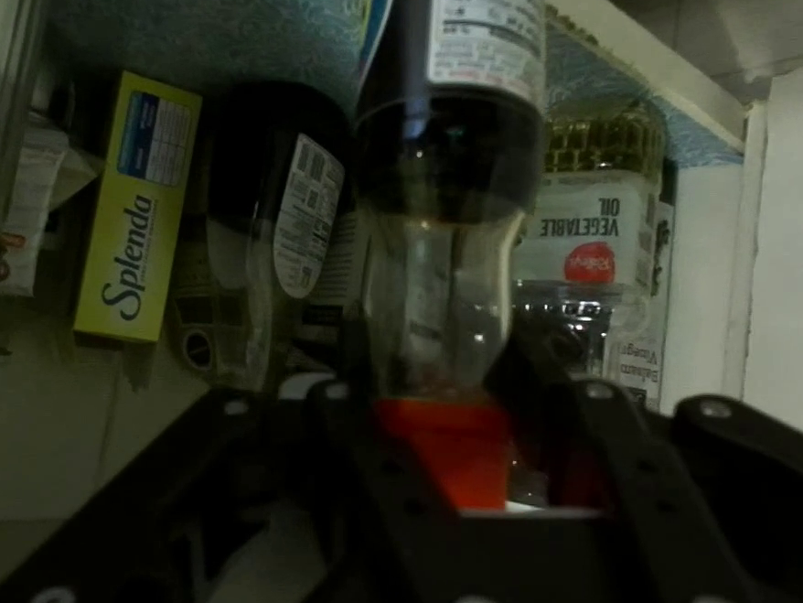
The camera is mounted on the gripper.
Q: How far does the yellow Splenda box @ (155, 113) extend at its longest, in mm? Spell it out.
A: one hundred forty-four millimetres
